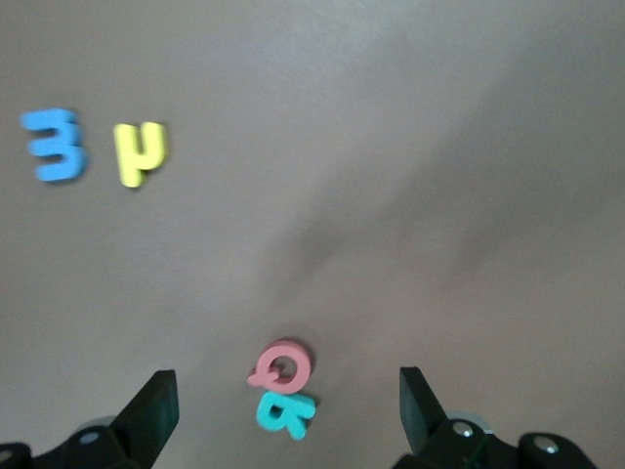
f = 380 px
<question>Quick sanity check: point column 551, row 75 more than 30 centimetres out from the camera?</question>
<answer>Nope</answer>
<question>Range to point column 107, row 436, in cm?</question>
<answer>10.4</answer>
<question>Tell me how far into the scene point column 450, row 185 sits, measured from the camera. Use cm.</question>
<answer>22.2</answer>
<question>point column 166, row 84 further than 10 centimetres from cam</question>
<answer>Yep</answer>
